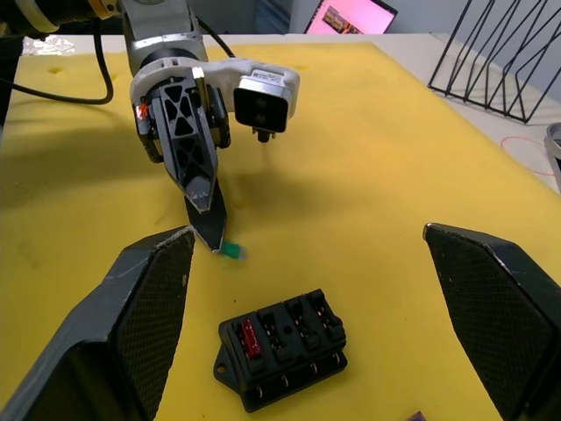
Query: Guess how far the red fuse seen at <250, 342> is from the lens. Roughly is fine.
Result: 18 cm
Query: how wide would u say the black fuse box is
Roughly is fine.
Result: 5 cm
Query: Length of the black fuse box (longest side)? Roughly is fine.
Result: 8 cm
Query: Measure the green fuse seen at <232, 250> to the red fuse seen at <250, 342>, straight line. Roughly is fine.
Result: 9 cm
